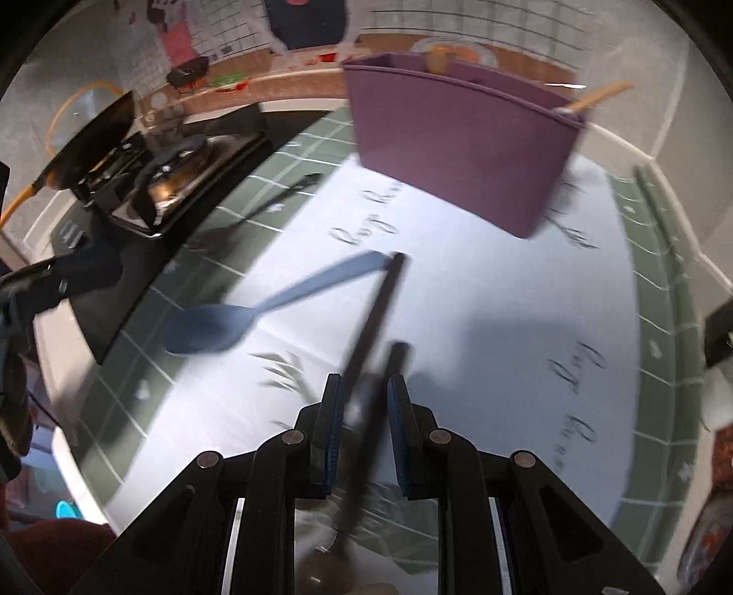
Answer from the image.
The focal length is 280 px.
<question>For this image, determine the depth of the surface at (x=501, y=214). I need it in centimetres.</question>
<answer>About 18.7 centimetres.</answer>
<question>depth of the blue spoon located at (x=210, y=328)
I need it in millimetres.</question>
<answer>About 174 millimetres.</answer>
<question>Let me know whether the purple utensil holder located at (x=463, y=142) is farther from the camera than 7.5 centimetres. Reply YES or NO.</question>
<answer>YES.</answer>
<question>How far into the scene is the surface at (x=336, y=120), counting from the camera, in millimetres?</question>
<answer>About 308 millimetres.</answer>
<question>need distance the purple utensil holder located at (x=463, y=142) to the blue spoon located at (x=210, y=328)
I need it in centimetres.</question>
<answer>About 21.7 centimetres.</answer>
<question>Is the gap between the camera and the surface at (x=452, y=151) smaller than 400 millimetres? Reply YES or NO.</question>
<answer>YES.</answer>
